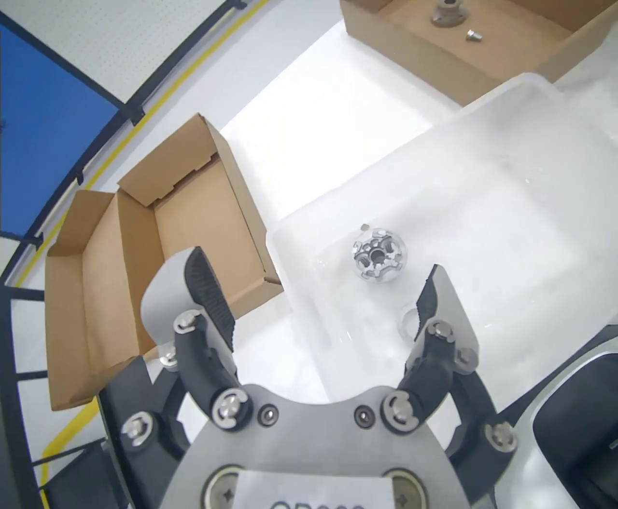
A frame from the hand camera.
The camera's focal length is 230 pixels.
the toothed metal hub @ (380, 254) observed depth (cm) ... 23.3
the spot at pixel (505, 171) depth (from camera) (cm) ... 25.1
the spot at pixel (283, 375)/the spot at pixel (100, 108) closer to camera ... spot at pixel (283, 375)
